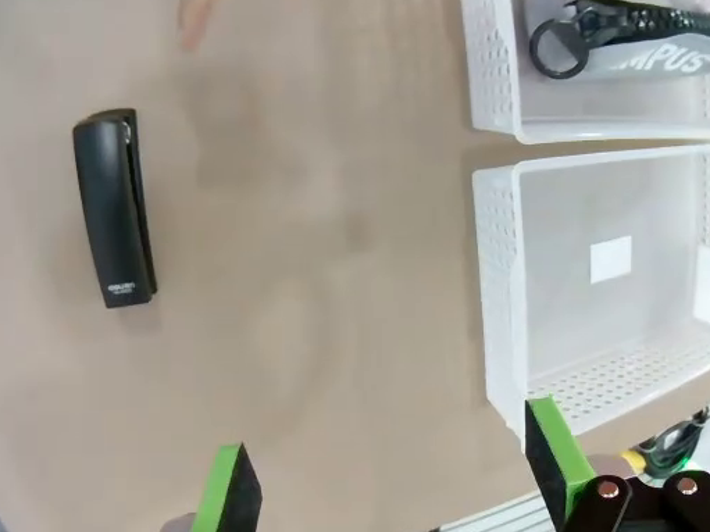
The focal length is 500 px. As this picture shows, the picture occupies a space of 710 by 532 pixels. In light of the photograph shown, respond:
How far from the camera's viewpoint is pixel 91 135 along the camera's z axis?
0.236 m

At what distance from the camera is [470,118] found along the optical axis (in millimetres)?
350

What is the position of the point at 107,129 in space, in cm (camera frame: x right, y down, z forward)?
(-13.0, -7.2, 23.8)

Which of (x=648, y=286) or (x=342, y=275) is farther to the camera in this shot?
(x=648, y=286)

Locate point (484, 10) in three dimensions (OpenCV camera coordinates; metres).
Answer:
(0.082, -0.166, 0.291)

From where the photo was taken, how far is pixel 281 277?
13.37 inches

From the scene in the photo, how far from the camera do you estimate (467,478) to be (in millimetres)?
427

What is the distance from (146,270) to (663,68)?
17.19 inches

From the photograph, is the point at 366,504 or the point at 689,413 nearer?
the point at 366,504

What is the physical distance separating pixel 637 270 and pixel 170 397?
41.7 cm

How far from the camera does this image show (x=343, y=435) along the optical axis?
38.1 centimetres

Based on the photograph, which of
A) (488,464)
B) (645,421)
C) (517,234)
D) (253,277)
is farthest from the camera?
(645,421)

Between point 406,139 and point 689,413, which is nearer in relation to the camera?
point 406,139

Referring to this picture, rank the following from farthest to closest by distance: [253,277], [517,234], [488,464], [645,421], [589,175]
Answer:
[645,421] → [488,464] → [589,175] → [253,277] → [517,234]

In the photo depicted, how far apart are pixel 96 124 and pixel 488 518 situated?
0.666 m

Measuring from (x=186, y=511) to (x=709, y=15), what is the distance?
56.5 centimetres

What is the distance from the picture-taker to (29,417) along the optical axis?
1.012ft

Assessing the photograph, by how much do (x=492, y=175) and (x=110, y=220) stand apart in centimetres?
23.8

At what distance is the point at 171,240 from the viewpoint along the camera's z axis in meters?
0.314

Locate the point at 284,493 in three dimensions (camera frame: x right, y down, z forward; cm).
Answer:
(-5.9, 18.4, 37.8)

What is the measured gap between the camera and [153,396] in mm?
332

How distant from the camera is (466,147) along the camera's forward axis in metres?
0.354

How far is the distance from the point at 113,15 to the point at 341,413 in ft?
1.069
